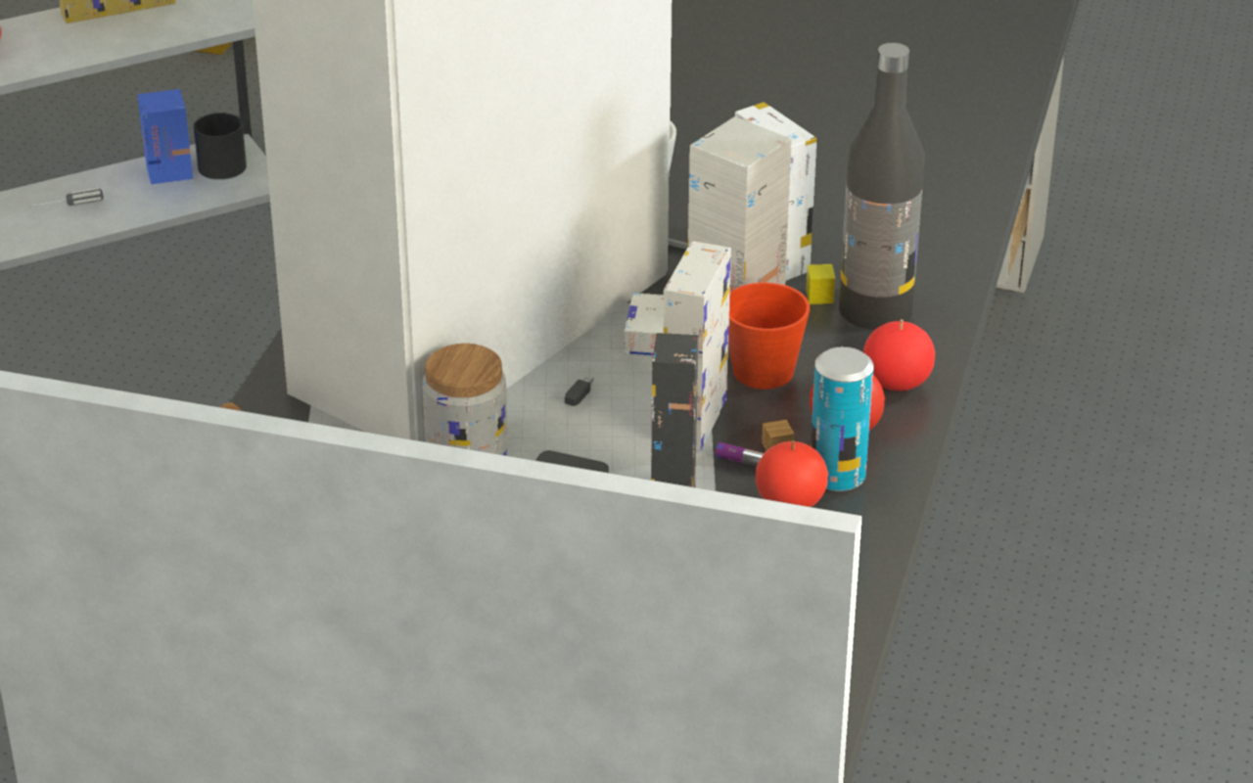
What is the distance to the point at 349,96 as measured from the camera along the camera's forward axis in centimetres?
229.5

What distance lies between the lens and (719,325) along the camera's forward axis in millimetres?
2471

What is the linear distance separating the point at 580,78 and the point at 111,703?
2.468ft

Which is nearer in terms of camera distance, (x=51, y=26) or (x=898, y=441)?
(x=898, y=441)

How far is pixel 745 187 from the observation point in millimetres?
2560

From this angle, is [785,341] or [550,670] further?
[785,341]

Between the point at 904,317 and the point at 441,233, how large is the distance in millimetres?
536

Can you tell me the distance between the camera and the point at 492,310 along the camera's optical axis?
98.59 inches

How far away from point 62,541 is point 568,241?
0.694 metres

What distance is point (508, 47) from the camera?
2.369m

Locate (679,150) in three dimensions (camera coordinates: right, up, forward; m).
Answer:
(0.061, 0.274, 2.957)

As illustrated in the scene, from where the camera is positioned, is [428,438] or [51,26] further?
[51,26]

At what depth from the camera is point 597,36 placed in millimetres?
2479

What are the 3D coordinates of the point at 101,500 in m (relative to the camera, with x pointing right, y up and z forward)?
(-0.408, -0.085, 2.022)

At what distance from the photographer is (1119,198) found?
429.4cm

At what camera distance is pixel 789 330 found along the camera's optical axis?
252.7 centimetres

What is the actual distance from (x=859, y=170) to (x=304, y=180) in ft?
1.821
